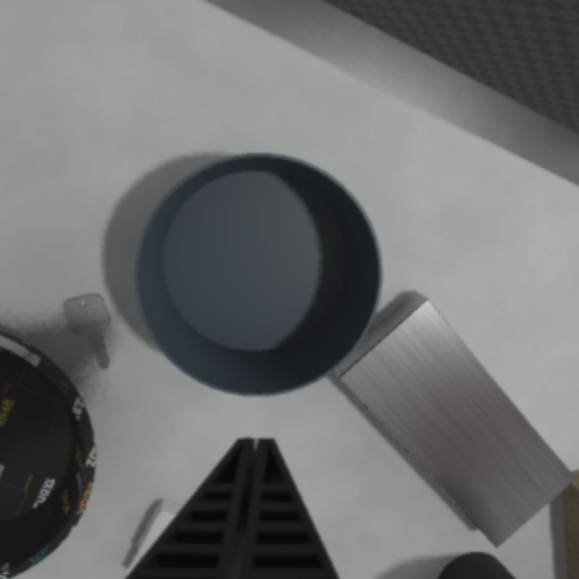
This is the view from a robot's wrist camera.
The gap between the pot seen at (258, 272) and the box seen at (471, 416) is 0.8 inches.
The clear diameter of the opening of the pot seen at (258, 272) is 4.1 inches.
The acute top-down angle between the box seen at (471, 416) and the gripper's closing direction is 49 deg.
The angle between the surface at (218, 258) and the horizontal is 0 deg.
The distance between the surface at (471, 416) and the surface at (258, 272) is 5.6 inches.
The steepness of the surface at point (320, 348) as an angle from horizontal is 83 deg.
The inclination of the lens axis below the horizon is 77 deg.
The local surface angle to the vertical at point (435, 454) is 90 deg.
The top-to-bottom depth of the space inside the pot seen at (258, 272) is 1.8 inches.
